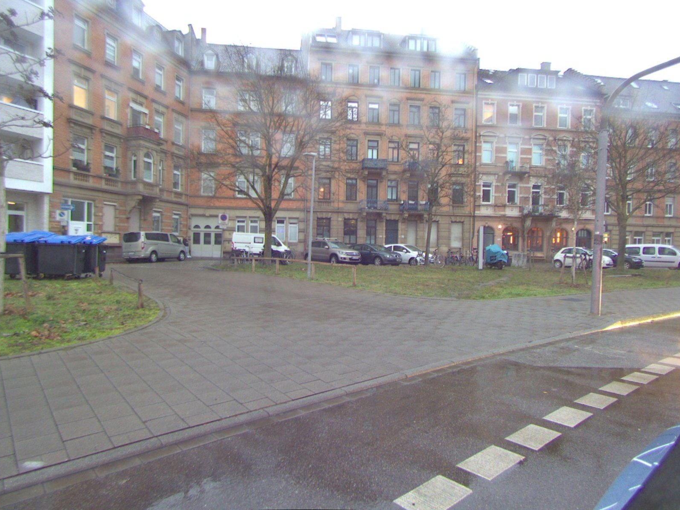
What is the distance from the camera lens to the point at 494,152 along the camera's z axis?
4136 centimetres

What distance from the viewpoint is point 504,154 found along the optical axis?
41.4 metres

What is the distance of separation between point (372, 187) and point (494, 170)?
1183 cm

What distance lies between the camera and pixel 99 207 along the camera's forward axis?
87.7ft

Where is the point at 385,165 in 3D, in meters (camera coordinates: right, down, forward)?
(4.05, -7.70, 38.31)

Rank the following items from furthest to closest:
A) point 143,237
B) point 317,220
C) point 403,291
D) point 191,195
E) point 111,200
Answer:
point 317,220 → point 191,195 → point 111,200 → point 143,237 → point 403,291

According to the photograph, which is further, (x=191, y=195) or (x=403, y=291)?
(x=191, y=195)

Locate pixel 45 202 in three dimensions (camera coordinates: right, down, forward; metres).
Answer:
(-16.99, -2.94, 23.13)

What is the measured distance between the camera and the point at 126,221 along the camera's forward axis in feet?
95.4

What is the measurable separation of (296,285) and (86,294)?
601 cm

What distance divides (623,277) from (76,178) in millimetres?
30793

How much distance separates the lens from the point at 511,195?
156 feet

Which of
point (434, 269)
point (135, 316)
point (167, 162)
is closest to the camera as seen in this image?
point (135, 316)

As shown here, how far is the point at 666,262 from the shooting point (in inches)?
1208

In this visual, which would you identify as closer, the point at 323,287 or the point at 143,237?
the point at 323,287

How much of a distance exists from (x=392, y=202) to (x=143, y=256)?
73.8ft

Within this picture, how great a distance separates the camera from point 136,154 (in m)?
28.7

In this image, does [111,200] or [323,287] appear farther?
[111,200]

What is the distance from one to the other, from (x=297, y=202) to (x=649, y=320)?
30.0 m

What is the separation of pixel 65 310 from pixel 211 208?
30.0 metres

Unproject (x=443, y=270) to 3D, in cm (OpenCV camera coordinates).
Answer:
(530, 78, 2223)

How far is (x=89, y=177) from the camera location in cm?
2589

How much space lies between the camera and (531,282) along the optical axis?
58.4ft
